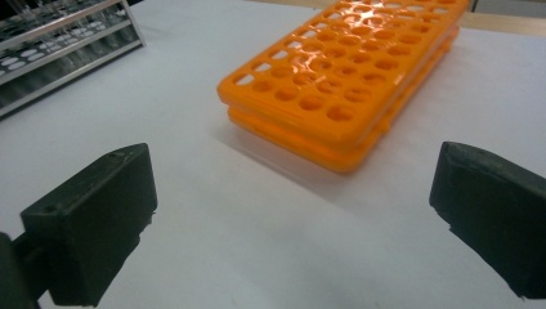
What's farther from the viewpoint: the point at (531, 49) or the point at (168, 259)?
the point at (531, 49)
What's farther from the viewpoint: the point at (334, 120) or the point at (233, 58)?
the point at (233, 58)
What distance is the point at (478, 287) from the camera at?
14.3 centimetres
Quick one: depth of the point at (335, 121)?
17.6 centimetres
